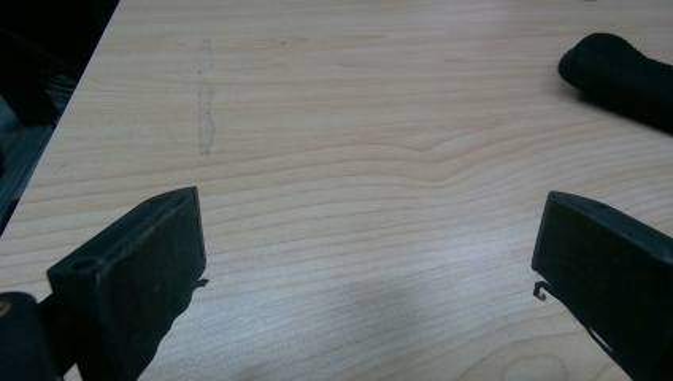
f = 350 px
<question>Quick check: how far is point (x=130, y=353) from the faint grey scuff at pixel (x=205, y=102) in centimeters? Reply in plain English.</question>
<answer>About 18.8 cm apart.</answer>
<question>How far into the scene is the faint grey scuff at pixel (x=205, y=102), counting from the camera in centimeters? Reply in plain English.</question>
<answer>I'd estimate 22.2 cm.</answer>
<question>From the camera, how far is point (x=634, y=275) in centimeters? Reply in plain English.</question>
<answer>Roughly 6.5 cm from the viewpoint.</answer>
<question>Please verify whether the lens is less than 40 cm from point (x=418, y=57). Reply YES or NO.</question>
<answer>YES.</answer>
